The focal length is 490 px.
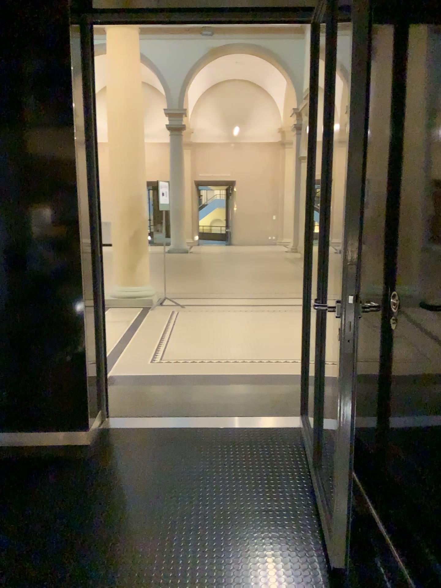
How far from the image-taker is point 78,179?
297 centimetres

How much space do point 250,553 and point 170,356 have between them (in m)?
2.63

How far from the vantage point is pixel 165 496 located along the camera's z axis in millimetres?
2480

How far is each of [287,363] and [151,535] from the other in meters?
2.39

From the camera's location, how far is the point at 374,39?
2051 mm

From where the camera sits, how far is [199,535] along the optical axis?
221 centimetres

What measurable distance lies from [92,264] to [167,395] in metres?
1.22

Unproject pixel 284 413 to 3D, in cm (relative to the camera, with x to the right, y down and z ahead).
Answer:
(45, 87, 339)

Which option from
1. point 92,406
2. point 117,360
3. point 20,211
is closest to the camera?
point 20,211

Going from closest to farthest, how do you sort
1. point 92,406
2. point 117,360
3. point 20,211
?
point 20,211 < point 92,406 < point 117,360

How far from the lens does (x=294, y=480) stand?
8.53 feet

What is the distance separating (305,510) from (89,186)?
2.23 m

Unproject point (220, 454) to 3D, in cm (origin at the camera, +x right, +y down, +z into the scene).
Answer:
(1, 98, 286)

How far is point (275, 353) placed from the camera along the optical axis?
460 cm

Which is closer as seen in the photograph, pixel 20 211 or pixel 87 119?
pixel 20 211

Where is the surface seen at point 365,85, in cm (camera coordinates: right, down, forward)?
(62, -86, 207)

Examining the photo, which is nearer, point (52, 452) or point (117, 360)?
point (52, 452)

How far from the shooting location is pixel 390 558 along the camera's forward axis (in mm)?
2012

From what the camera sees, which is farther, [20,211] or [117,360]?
[117,360]

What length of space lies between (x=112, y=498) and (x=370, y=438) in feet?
4.61

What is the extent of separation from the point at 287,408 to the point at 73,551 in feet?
5.82

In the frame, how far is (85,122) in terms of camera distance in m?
2.97

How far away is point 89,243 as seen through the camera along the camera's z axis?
312cm
